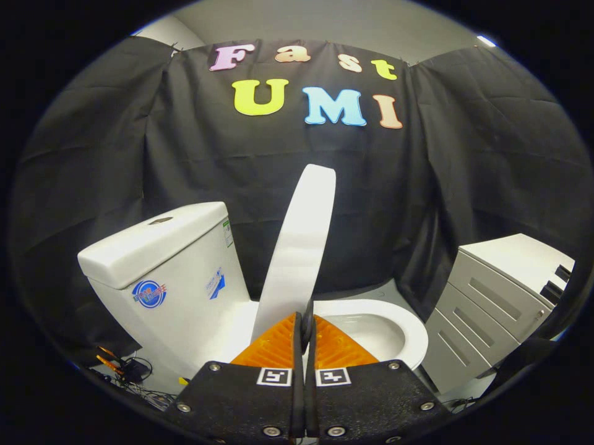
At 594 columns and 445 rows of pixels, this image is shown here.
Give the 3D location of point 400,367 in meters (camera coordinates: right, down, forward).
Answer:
(0.044, 0.072, 0.057)

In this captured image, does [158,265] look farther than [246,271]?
No

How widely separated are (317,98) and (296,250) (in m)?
1.17

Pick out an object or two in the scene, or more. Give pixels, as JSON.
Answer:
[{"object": "cabinet", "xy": [494, 296]}]

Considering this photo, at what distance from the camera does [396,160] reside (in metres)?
1.08

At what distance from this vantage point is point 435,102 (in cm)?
85.8

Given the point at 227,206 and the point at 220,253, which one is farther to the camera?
the point at 227,206

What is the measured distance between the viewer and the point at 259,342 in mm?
96

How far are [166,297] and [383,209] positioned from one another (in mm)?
1174

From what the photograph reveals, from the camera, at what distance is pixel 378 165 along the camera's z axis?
3.526ft

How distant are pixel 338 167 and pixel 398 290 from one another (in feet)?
3.21

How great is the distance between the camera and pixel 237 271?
48.4 cm

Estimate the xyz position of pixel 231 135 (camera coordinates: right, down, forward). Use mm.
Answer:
(-346, -517, 924)

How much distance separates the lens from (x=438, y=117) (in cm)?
86.8

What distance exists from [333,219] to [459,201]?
0.73m

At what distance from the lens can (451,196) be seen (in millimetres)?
871

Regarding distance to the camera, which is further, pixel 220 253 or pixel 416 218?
pixel 416 218

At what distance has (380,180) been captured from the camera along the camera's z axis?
1095 millimetres
